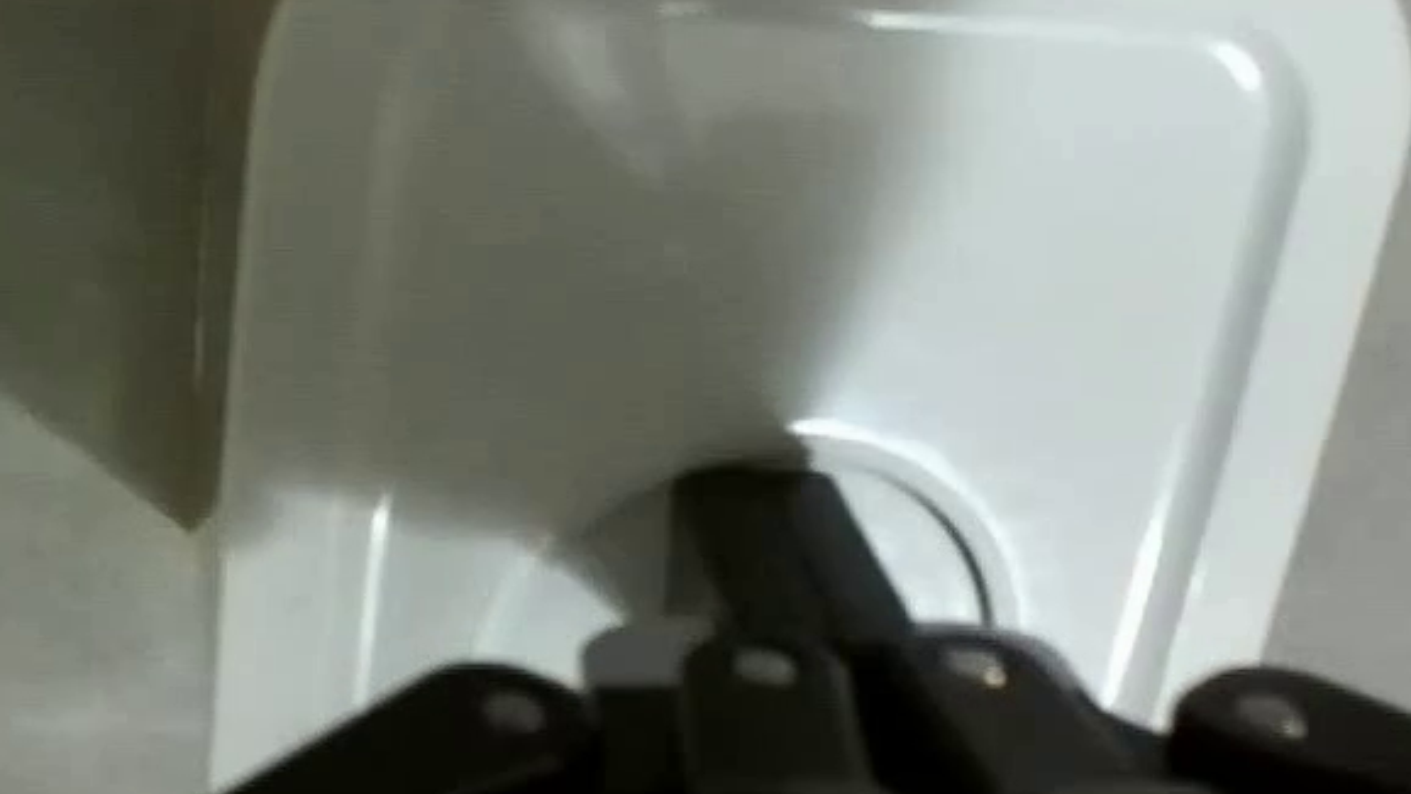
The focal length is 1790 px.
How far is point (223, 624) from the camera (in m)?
0.167
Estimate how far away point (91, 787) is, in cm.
36.1
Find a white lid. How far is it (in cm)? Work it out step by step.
Position in the image: (1036, 211)
Edges: (236, 300), (1356, 329)
Span in pixels = √((1356 - 236)² + (329 - 300)²) = 1120 px
Physical span ≈ 10.7 cm
Depth = focal length · physical span / span in pixels = 1790 · 10.7 / 1120 = 17.1 cm
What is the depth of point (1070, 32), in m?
0.157
